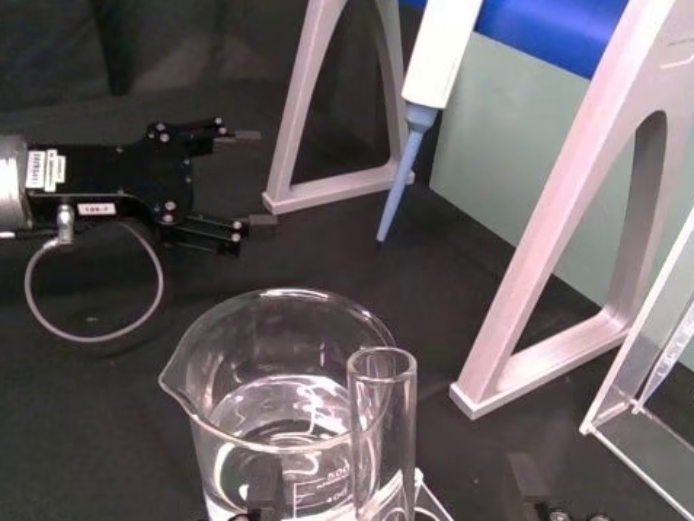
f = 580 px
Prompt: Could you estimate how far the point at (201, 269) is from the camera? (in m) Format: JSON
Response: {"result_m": 0.474}

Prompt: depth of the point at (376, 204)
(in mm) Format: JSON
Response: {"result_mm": 582}

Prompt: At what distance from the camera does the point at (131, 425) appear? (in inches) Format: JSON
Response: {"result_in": 13.6}

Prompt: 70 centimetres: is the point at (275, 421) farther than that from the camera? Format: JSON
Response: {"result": false}

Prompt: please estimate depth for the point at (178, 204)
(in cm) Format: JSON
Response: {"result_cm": 36.0}

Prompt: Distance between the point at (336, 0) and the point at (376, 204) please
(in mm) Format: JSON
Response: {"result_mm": 192}

